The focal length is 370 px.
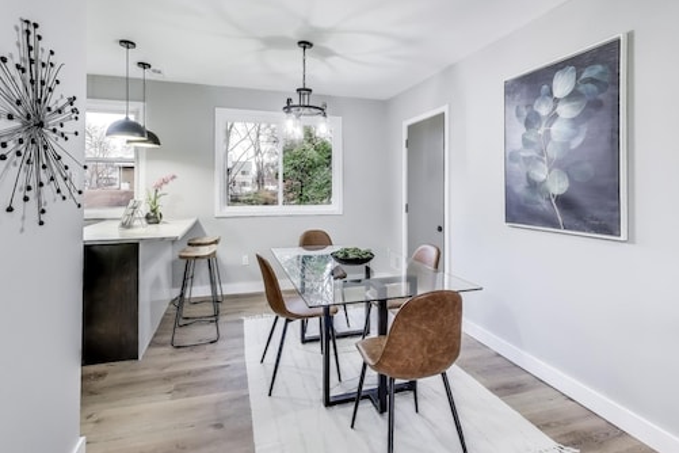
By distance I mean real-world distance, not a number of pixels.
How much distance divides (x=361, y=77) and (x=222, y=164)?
1.97 metres

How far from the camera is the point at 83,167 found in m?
1.84

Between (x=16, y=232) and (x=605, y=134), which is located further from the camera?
(x=605, y=134)

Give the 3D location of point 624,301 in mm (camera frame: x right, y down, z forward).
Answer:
(1618, 426, 2091)

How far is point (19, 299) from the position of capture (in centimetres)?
130

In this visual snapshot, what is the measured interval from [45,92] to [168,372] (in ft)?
6.69

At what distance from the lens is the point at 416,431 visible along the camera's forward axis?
2038mm

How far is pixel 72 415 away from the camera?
68.7 inches

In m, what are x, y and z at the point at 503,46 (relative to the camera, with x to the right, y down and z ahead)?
(1.31, -1.44, 2.94)

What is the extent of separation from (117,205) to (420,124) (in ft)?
12.1

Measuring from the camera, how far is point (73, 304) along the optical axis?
68.7 inches

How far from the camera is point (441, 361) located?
5.70 ft

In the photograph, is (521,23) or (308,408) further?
(521,23)

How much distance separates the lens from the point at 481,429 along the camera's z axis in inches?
81.2

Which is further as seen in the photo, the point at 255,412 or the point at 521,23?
the point at 521,23

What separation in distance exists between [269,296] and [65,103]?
1465mm

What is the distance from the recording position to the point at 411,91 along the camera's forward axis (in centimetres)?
447

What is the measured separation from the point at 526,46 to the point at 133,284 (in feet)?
11.2

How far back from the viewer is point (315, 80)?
4.27 meters

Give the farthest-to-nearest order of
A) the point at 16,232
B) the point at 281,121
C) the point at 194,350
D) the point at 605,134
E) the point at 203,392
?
the point at 281,121 → the point at 194,350 → the point at 203,392 → the point at 605,134 → the point at 16,232

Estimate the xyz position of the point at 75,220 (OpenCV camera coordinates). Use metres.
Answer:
(-1.22, -0.03, 1.75)

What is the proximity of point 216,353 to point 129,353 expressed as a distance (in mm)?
628

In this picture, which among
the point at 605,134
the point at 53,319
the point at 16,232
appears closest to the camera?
the point at 16,232
